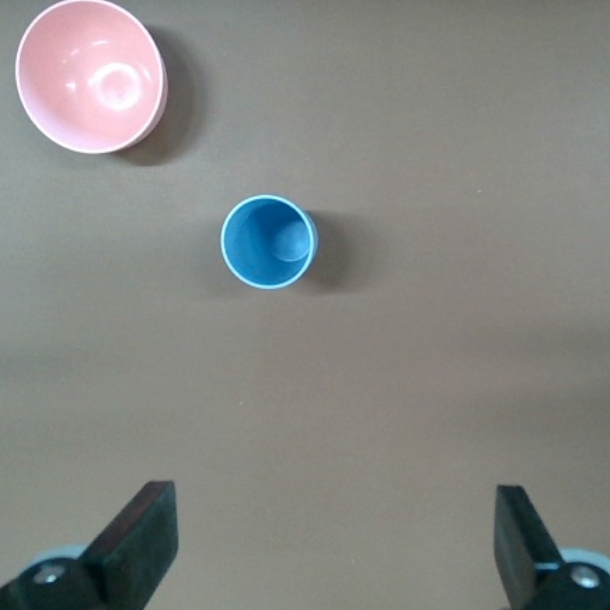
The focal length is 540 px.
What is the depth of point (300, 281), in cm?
56.8
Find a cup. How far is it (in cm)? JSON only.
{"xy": [268, 236], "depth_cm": 55.4}
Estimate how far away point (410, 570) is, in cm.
61.6
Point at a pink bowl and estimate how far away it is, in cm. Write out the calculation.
Position in the image: (90, 77)
Edges: (23, 102), (156, 49)
Size in the image = √((156 - 23)² + (102 - 49)²) = 143 px
Physical size ≈ 13.0 cm
Depth = focal length · physical size / size in the image = 540 · 13.0 / 143 = 49.1 cm
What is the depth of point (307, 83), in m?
0.538
